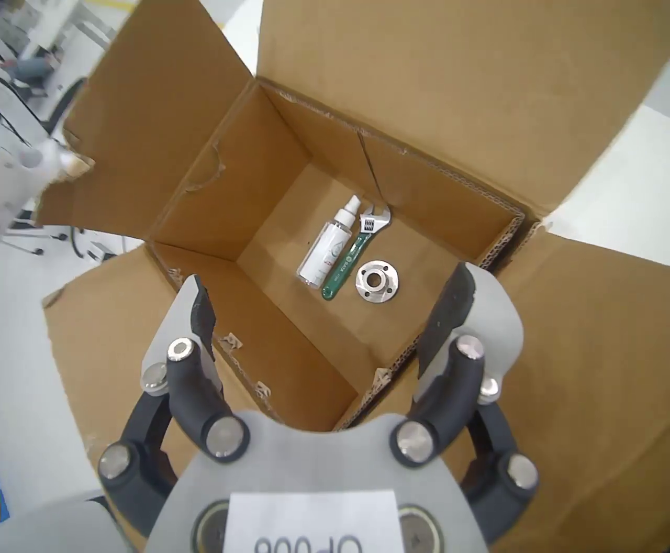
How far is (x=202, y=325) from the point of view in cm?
9.6

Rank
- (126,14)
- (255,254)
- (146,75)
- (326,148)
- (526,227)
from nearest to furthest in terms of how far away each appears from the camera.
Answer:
(526,227), (146,75), (326,148), (255,254), (126,14)

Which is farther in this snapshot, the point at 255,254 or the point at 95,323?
the point at 255,254

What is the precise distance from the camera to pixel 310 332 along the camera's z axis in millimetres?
361

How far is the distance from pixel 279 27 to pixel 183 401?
12.14 inches

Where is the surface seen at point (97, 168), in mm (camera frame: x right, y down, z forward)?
(-208, -87, 213)

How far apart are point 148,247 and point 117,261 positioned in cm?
3.4

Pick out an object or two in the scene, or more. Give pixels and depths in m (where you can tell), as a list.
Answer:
- metal ring [376,281]
- spray bottle [328,251]: 0.339 m
- wrench [352,251]: 0.350 m

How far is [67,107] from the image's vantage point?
1.441 meters

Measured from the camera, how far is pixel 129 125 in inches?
8.41

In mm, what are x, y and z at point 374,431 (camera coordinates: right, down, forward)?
(11, 39, 57)

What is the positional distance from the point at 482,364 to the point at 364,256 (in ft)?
0.935

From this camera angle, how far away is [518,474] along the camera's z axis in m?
0.061

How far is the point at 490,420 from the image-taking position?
7.7 centimetres

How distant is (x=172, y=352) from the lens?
0.262 feet

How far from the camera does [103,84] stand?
184mm

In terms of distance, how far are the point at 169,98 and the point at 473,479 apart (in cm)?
33.1

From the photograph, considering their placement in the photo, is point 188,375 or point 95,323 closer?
point 188,375
